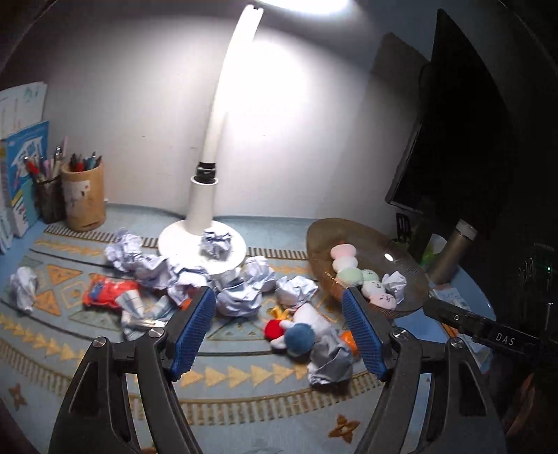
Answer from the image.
[INFO] spatial distance the red packet located at (x=107, y=293) to the patterned mat located at (x=243, y=376): 200 millimeters
[INFO] the red packet located at (x=107, y=293) distance from viewpoint: 205 millimeters
[INFO] nearer the camera, the spot at (x=375, y=369) or the spot at (x=320, y=298): The spot at (x=375, y=369)
[INFO] farther item, the spot at (x=291, y=73) vs the patterned mat located at (x=243, y=376): The spot at (x=291, y=73)
[INFO] lens-to-spot at (x=316, y=320) distance: 259 millimeters
[INFO] real distance the spot at (x=375, y=369) to the spot at (x=291, y=73): 435 millimeters
[INFO] the spot at (x=146, y=315) depth value: 226 millimeters
